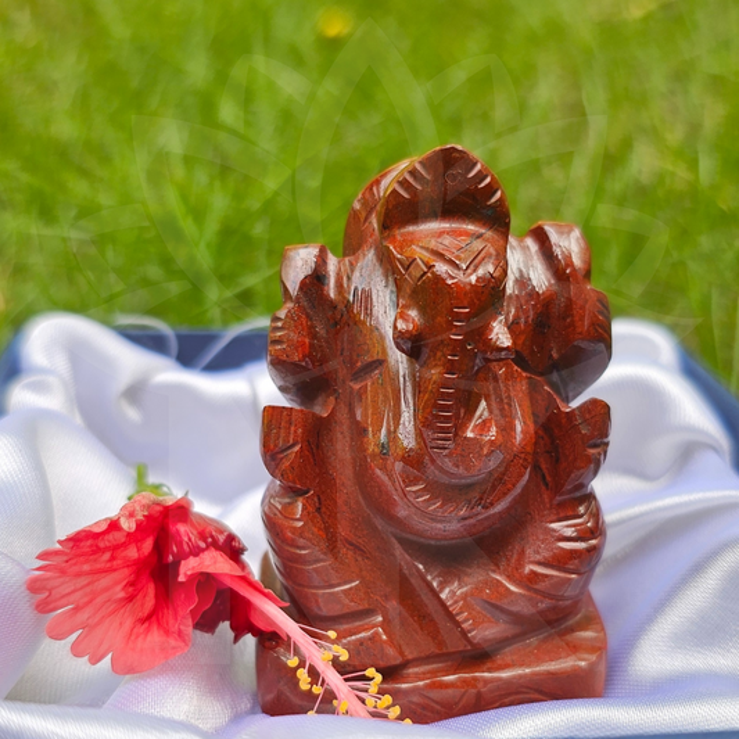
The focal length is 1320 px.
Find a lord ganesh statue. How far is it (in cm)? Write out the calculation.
Location: (437, 449)
Edges: (433, 150), (445, 716)
Size in pixels = sqrt((445 - 433)^2 + (716 - 150)^2) = 566 px
Real size: about 13.3 cm
Distance from the camera = focal length * real size / size in pixels = 1320 * 13.3 / 566 = 31.0 cm
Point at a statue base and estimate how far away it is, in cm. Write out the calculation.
Location: (462, 675)
Edges: (259, 692), (603, 662)
Size in pixels = sqrt((603 - 259)^2 + (692 - 662)^2) = 345 px
Real size: about 8.2 cm
Distance from the camera = focal length * real size / size in pixels = 1320 * 8.2 / 345 = 31.4 cm
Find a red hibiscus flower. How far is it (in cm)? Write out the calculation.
Location: (179, 596)
Edges: (46, 549), (398, 707)
Size in pixels = sqrt((398 - 46)^2 + (707 - 549)^2) = 386 px
Real size: about 8.7 cm
Distance from the camera = focal length * real size / size in pixels = 1320 * 8.7 / 386 = 29.8 cm
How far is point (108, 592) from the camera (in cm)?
29.4
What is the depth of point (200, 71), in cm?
39.3
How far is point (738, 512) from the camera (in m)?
0.36
